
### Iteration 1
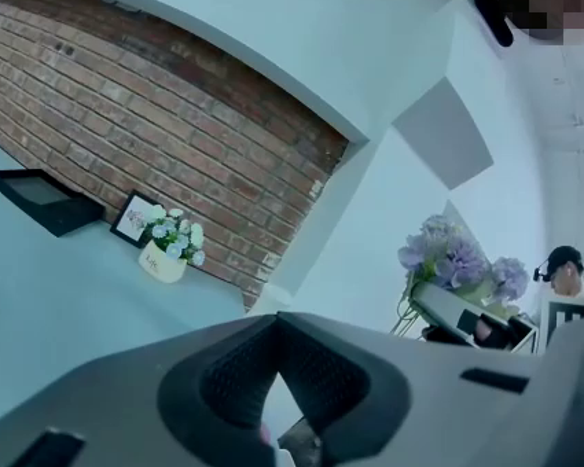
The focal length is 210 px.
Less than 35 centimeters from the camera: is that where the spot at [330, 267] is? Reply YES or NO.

NO

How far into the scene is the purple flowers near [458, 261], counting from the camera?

Its depth is about 16.4 centimeters.

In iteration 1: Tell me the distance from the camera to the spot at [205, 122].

Around 56.8 centimeters.


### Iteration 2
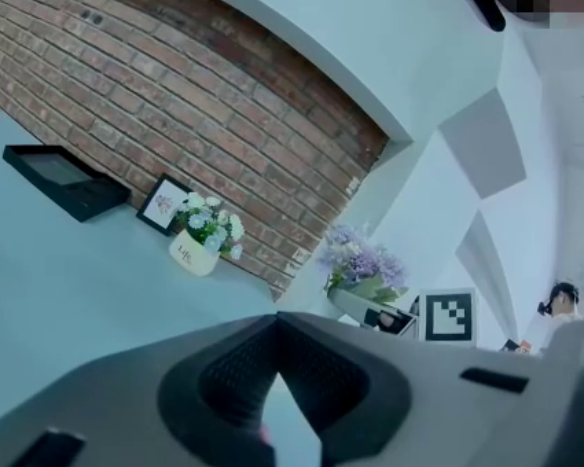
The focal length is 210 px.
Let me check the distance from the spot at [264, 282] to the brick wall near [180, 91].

About 68.6 centimeters.

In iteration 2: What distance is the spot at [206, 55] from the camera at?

44.8 centimeters from the camera.

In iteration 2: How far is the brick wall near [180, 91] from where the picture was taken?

Close to 46.6 centimeters.

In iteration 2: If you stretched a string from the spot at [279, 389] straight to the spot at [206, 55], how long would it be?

It comes to 85.2 centimeters.

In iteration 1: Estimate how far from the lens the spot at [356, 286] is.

About 67.6 centimeters from the camera.

